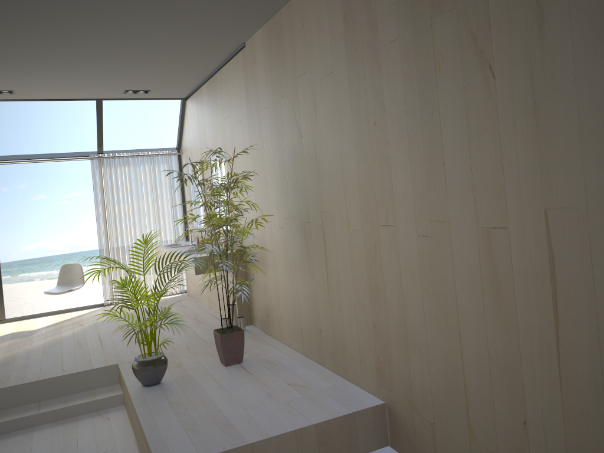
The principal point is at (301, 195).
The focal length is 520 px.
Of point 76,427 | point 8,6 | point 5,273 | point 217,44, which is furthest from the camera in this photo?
point 5,273

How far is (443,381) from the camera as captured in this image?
266cm

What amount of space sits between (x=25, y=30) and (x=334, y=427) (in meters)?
3.64

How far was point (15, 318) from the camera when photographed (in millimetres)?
6796

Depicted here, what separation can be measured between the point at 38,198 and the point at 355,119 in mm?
15473

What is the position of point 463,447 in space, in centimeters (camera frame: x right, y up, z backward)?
(79, -124, -256)

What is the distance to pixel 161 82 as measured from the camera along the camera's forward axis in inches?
240

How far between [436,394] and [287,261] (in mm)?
1919

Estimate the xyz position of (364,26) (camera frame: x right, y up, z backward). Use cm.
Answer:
(36, 98, -304)

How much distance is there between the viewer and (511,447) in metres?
2.28

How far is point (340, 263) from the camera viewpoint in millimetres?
3552

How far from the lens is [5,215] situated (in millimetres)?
15699

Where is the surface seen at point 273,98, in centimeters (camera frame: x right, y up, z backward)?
(-24, 80, -436)

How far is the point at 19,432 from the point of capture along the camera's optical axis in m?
3.89

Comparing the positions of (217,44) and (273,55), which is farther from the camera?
(217,44)

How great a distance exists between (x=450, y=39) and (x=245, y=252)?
2.18 meters

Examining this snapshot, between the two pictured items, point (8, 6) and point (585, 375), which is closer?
point (585, 375)

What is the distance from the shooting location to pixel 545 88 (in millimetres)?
1963

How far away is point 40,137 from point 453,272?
16463 mm

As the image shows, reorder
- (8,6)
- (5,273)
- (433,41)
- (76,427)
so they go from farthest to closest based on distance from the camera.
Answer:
(5,273), (76,427), (8,6), (433,41)

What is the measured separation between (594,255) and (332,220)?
76.4 inches

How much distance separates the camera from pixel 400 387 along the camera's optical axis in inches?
119

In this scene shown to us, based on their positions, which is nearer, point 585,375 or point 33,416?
point 585,375
